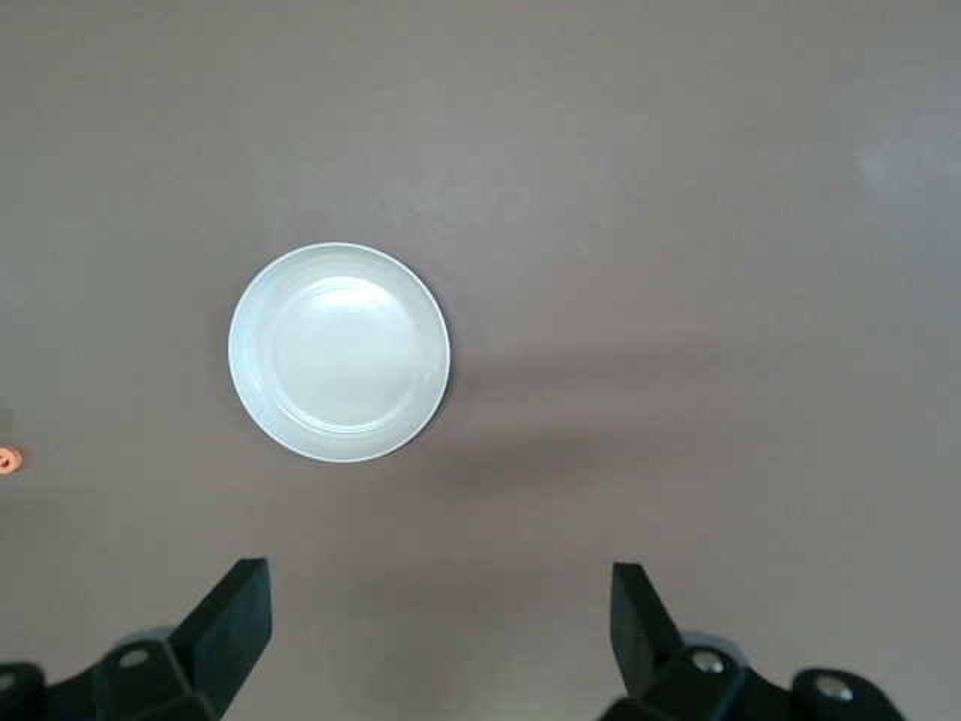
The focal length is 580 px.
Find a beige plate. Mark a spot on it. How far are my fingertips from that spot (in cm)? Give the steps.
Where the fingertips would meet: at (446, 574), depth ≈ 16.4 cm
Beige plate: at (338, 350), depth ≈ 53.7 cm
Forward = object depth - fingertip depth = 53.7 - 16.4 = 37.3 cm
Right of the fingertips ≈ -12.4 cm
Down from the fingertips ≈ -7.1 cm
Straight-line distance = √(forward² + right² + down²) = √(37.3² + (-12.4)² + (-7.1)²) = 39.9 cm
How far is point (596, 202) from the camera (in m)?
0.52
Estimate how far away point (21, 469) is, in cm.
55.8
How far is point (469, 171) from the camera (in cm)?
51.7
